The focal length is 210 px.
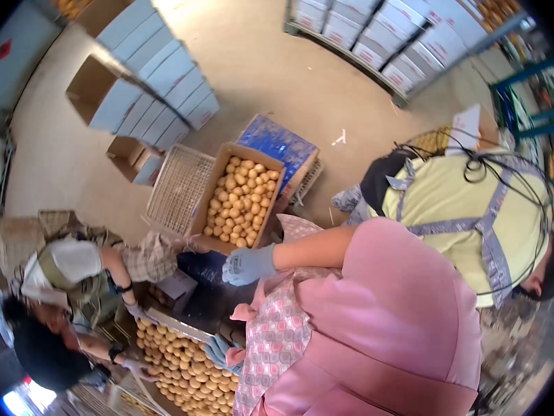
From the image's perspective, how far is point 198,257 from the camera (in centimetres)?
103.8

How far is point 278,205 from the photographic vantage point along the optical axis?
1035 mm

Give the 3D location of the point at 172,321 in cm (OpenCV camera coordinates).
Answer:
(-33.6, 36.9, 55.6)

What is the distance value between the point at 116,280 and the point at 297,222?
0.70m

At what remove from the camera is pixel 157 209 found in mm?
1154

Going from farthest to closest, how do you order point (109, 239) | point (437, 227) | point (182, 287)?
point (182, 287) → point (109, 239) → point (437, 227)

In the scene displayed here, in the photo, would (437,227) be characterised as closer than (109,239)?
Yes

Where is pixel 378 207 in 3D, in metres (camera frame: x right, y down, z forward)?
(0.331, -0.003, 0.638)

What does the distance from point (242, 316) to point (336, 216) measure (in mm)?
1203

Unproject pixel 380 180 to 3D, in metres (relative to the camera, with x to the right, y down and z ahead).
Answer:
(0.339, -0.092, 0.634)

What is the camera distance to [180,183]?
45.52 inches

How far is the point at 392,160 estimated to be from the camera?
62.2 cm

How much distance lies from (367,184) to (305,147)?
0.48 meters

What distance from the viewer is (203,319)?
993 mm

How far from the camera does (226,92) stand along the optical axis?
136.0 cm

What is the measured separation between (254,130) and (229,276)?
2.620ft

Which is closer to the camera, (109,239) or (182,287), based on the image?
(109,239)

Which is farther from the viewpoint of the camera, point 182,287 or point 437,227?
point 182,287

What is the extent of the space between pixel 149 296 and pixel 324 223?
124.8 centimetres

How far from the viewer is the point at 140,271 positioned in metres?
0.59

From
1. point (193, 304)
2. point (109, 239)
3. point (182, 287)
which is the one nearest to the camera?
point (109, 239)

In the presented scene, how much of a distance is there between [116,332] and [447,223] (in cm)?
180.1

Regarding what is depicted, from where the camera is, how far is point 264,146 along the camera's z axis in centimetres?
106.8
